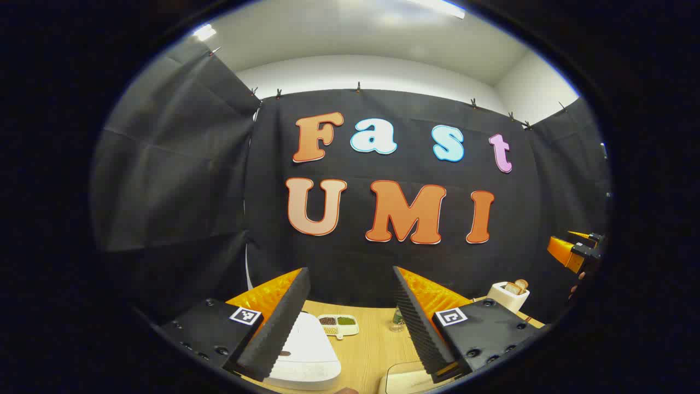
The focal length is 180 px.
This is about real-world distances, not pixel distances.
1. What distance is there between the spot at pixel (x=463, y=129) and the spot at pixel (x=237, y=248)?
The distance separating the spot at pixel (x=463, y=129) and the spot at pixel (x=237, y=248) is roughly 1.629 m.
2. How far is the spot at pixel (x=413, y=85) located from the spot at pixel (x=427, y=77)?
The spot at pixel (x=427, y=77) lies at a distance from the spot at pixel (x=413, y=85) of about 0.229 m.
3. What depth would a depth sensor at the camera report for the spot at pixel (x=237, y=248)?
The spot at pixel (x=237, y=248) appears at a camera distance of 0.889 m.
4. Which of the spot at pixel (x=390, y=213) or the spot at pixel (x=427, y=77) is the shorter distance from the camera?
Between the spot at pixel (x=427, y=77) and the spot at pixel (x=390, y=213), the nearer to the camera turns out to be the spot at pixel (x=390, y=213).
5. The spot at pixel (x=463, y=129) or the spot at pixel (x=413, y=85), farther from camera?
Of the spot at pixel (x=463, y=129) and the spot at pixel (x=413, y=85), the more distant from the viewpoint is the spot at pixel (x=413, y=85).
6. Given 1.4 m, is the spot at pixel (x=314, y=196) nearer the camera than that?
yes
